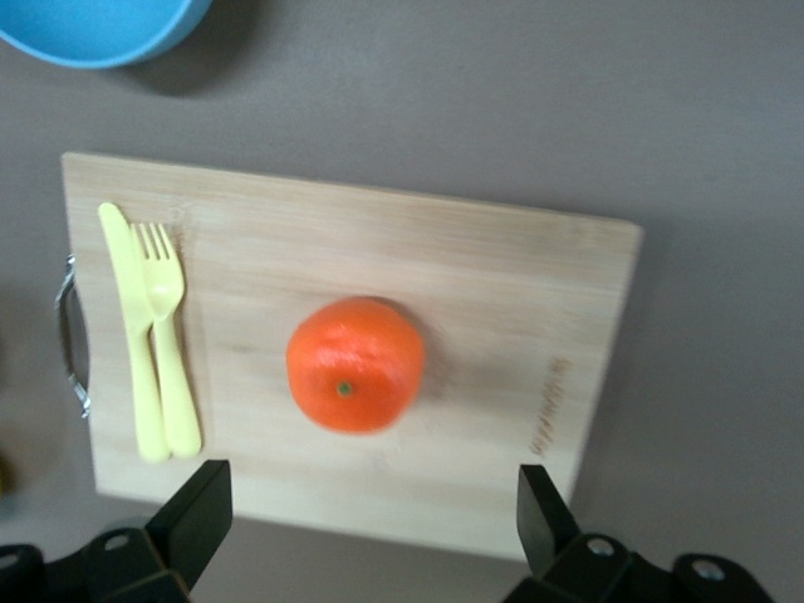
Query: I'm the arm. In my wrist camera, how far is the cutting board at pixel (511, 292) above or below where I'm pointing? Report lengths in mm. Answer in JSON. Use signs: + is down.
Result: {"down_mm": -60}
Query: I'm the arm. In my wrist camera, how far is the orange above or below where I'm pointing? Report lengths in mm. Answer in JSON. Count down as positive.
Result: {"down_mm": -31}
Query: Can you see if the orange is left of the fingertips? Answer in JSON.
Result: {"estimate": true}
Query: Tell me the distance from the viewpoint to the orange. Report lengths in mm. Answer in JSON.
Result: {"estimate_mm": 245}
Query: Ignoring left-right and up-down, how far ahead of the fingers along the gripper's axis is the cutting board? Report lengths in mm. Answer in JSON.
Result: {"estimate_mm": 124}
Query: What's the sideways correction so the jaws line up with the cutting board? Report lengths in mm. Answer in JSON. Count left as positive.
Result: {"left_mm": -71}
